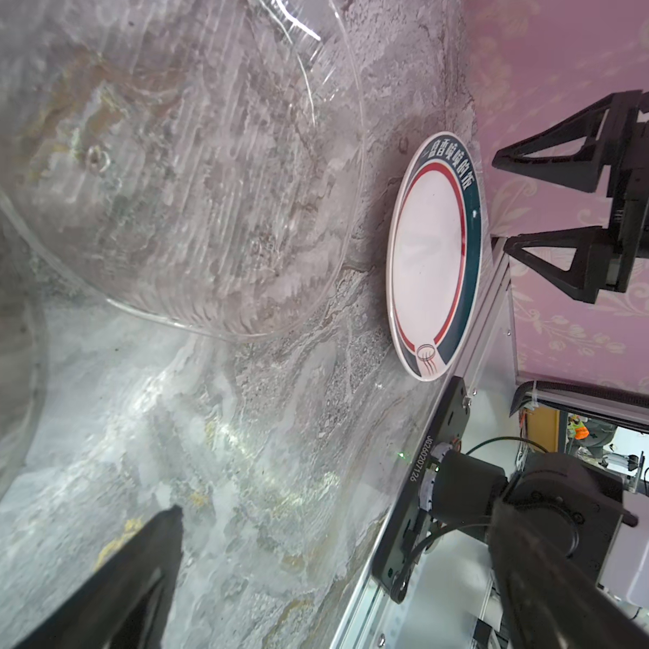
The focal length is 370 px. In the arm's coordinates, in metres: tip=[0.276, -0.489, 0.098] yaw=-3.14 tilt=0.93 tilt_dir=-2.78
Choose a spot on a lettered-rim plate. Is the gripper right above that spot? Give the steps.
Lettered-rim plate: pixel (434, 253)
Spot straight below the gripper: (167, 430)
Offset right in the image ≈ 0.245 m
Offset up in the image ≈ 0.062 m
Image right, in the arm's axes = (cos(yaw), sin(yaw)) = (cos(-3.14), sin(-3.14)) = (-1.000, -0.002)
Image up, in the arm's axes = (-sin(yaw), cos(yaw)) = (0.002, -1.000)
Move = offset right * image right + offset up * image up = 0.245 * (-1.000, -0.002) + 0.062 * (0.002, -1.000) = (-0.245, -0.062) m
New position = tip + move = (0.276, -0.489) + (-0.245, -0.062) = (0.031, -0.551) m
Length of the move = sqrt((-0.245)^2 + (-0.062)^2) = 0.253 m
Lined up (within 0.02 m)? 0.253 >= 0.02, so no
